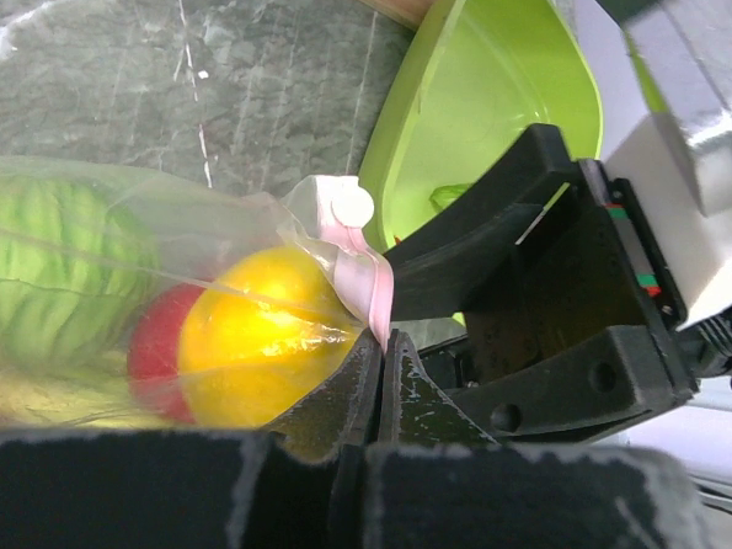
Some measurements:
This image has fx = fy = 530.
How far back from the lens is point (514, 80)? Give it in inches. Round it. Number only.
25
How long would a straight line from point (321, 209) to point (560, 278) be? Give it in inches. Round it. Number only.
3
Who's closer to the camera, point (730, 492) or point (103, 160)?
point (103, 160)
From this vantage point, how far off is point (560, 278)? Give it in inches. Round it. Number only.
7
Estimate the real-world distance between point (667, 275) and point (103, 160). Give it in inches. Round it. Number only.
14
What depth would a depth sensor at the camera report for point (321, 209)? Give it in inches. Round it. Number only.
7
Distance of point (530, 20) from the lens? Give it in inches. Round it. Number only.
22
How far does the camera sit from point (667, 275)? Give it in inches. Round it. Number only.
5
